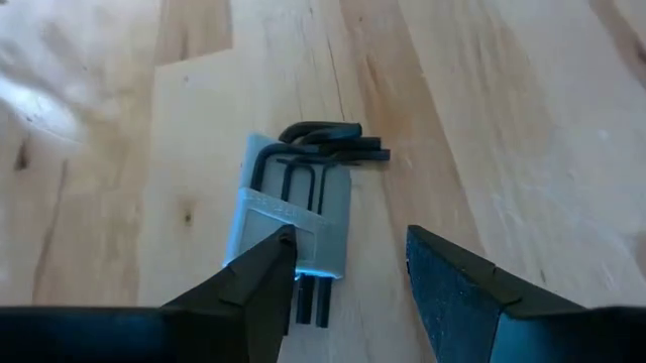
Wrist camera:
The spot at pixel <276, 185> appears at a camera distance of 114mm.
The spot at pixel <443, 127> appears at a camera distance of 127mm.
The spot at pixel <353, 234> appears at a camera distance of 117mm.
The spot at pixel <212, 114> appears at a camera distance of 145mm.
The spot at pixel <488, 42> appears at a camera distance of 138mm.
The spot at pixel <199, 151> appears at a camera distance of 139mm.
